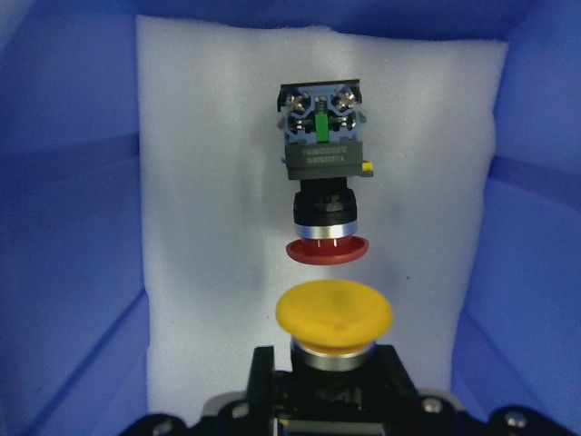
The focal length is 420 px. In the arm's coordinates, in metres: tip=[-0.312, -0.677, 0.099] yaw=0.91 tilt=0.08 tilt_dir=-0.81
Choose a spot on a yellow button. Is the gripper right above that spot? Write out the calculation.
Yellow button: at (331, 315)
Where the gripper would land: (323, 370)
Gap right in the image ≈ 0.002 m
Gap up in the image ≈ 0.028 m
Image right, in the arm's axes = (cos(yaw), sin(yaw)) = (cos(0.91), sin(0.91)) = (0.614, 0.790)
Image up, in the arm's axes = (-sin(yaw), cos(yaw)) = (-0.790, 0.614)
Move = gap right * image right + gap up * image up = 0.002 * (0.614, 0.790) + 0.028 * (-0.790, 0.614) = (-0.021, 0.019) m
Target = tip + move = (-0.312, -0.677) + (-0.021, 0.019) = (-0.333, -0.658) m
Length of the move = sqrt((-0.021)^2 + 0.019^2) = 0.028 m
Lined up (within 0.02 m)? 0.028 >= 0.02, so no
